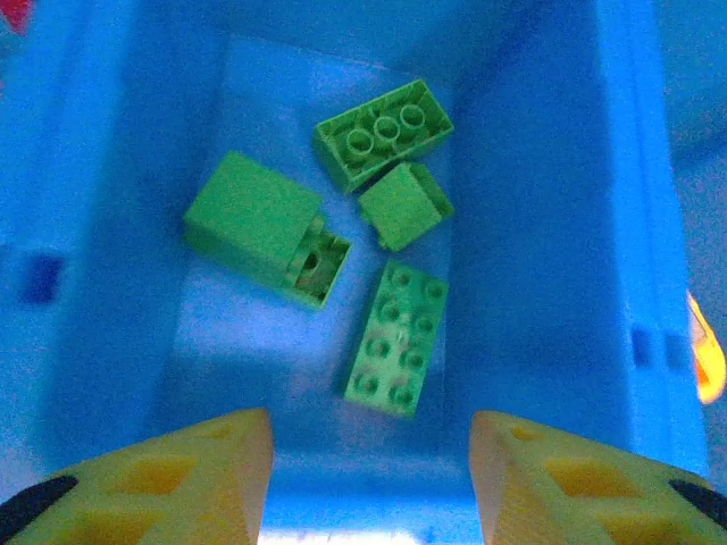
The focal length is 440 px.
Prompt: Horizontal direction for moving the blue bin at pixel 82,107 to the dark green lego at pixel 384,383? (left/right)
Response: Right.

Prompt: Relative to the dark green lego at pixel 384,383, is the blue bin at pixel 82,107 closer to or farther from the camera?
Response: Closer.

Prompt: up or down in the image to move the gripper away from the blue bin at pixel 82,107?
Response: Down.

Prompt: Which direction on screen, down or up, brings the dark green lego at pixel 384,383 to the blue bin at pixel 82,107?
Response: Up.

